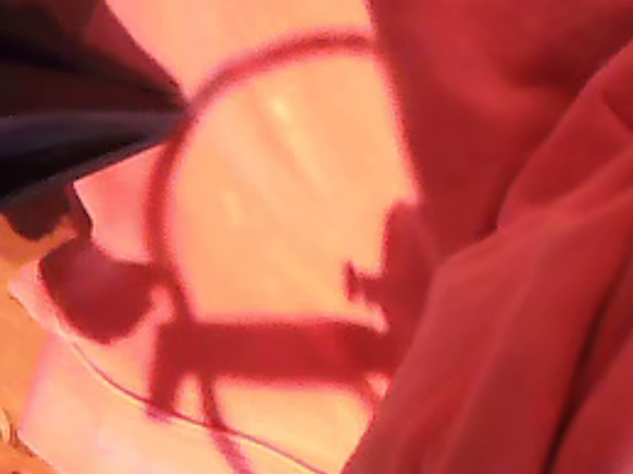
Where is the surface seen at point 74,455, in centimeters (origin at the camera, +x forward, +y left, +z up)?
(29.1, 6.1, -5.6)

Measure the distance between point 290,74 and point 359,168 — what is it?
26mm

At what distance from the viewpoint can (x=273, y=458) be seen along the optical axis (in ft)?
0.866

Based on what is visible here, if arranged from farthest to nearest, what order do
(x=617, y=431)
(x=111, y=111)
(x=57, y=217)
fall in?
(x=57, y=217) → (x=111, y=111) → (x=617, y=431)

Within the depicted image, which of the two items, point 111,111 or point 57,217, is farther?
point 57,217

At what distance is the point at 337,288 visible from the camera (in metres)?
0.253

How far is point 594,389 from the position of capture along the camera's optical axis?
0.366 ft

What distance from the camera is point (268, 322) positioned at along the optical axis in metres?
0.261

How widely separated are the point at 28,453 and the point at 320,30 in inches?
5.31

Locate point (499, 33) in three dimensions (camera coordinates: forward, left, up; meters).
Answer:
(0.233, -0.038, 0.042)

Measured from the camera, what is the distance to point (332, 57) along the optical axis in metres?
0.250

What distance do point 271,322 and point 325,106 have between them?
0.167 ft

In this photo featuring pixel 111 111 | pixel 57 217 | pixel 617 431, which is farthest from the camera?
pixel 57 217

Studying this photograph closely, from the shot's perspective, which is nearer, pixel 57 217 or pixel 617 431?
pixel 617 431

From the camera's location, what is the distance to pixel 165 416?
0.275 m

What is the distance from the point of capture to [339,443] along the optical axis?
0.835 ft

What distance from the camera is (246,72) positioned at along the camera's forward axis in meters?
0.260

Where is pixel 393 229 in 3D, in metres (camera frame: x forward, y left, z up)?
(0.245, -0.017, 0.002)

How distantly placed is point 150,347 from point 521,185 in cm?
10.3

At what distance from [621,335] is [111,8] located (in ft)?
0.616

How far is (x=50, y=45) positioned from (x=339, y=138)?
6.2 cm

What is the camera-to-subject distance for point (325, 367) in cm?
25.4
